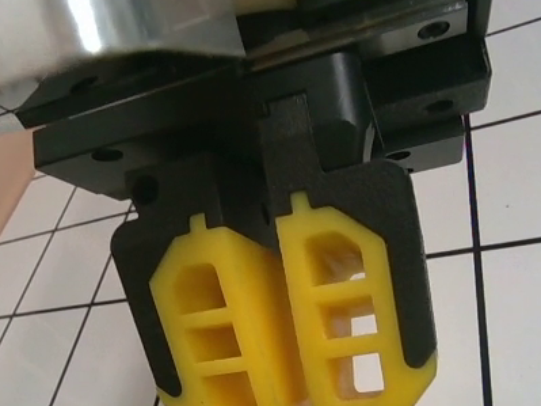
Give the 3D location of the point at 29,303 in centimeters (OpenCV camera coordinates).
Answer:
(-22.0, 9.1, 47.6)

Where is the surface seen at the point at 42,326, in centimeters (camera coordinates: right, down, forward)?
(-19.4, 10.5, 44.3)

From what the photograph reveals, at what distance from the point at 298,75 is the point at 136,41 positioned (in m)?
0.055

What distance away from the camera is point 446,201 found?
13.15 inches

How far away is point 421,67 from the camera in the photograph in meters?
0.120

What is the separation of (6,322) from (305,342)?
454 mm

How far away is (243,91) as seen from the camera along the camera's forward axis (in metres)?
0.105

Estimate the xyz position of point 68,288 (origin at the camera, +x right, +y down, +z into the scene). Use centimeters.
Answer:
(-17.8, 7.5, 46.4)

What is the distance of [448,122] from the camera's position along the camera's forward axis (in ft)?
0.444

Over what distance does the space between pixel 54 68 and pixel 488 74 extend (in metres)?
0.096

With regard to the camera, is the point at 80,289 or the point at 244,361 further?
the point at 80,289

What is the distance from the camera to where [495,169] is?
0.333 metres

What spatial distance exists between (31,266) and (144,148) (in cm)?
45.6

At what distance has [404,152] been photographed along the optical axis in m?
0.142

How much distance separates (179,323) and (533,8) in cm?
41.2

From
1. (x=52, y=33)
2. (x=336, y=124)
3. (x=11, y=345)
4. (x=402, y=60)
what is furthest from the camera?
(x=11, y=345)

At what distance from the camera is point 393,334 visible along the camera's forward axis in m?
0.100

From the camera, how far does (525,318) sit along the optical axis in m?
0.263

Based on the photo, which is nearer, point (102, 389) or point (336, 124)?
point (336, 124)

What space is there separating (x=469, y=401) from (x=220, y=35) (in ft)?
0.752

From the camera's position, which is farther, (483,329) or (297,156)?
(483,329)

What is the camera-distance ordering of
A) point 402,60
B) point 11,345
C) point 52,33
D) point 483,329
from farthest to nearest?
point 11,345 → point 483,329 → point 402,60 → point 52,33

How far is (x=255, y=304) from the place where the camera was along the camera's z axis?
110mm
